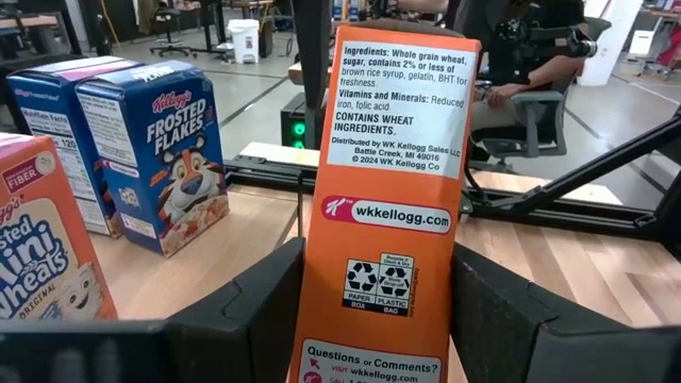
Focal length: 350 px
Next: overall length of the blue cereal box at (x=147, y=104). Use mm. The longest side of the blue cereal box at (x=147, y=104) is approximately 127 millimeters.
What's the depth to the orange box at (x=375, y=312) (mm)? From the viewpoint of this photo, the orange box at (x=375, y=312) is 89 millimeters away.
